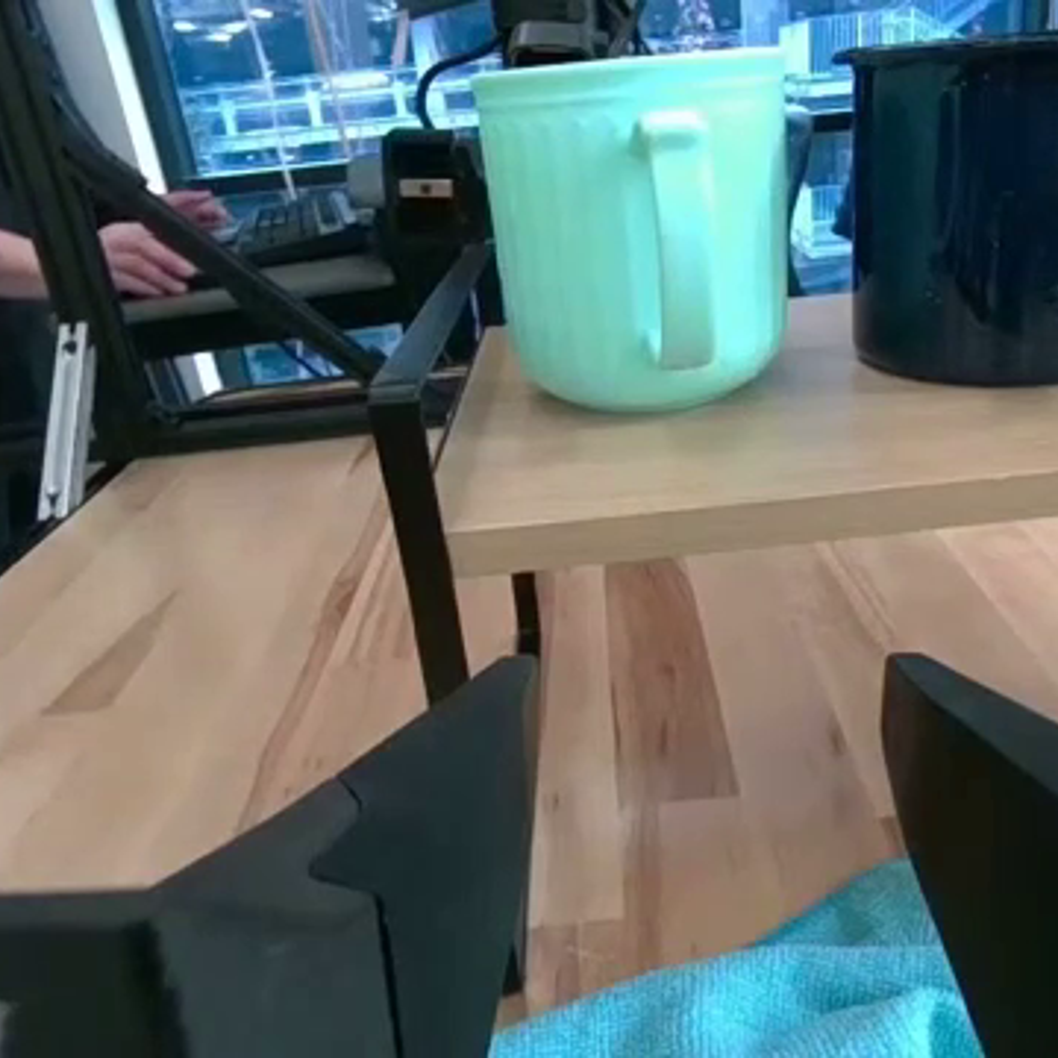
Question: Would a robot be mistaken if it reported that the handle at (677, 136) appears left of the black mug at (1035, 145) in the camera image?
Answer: no

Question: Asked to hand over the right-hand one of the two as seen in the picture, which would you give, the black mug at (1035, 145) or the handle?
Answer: the black mug

